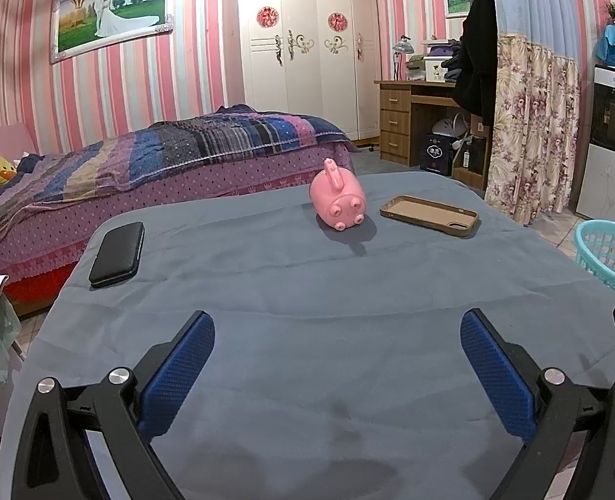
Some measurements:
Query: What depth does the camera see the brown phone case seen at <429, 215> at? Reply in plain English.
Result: The picture puts the brown phone case seen at <429, 215> at a depth of 17.4 inches.
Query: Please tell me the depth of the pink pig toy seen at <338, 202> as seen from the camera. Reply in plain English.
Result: The distance between the lens and the pink pig toy seen at <338, 202> is 16.0 inches.
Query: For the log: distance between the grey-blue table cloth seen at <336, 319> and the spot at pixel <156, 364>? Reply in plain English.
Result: As the crow flies, the grey-blue table cloth seen at <336, 319> to the spot at pixel <156, 364> is 8.6 inches.
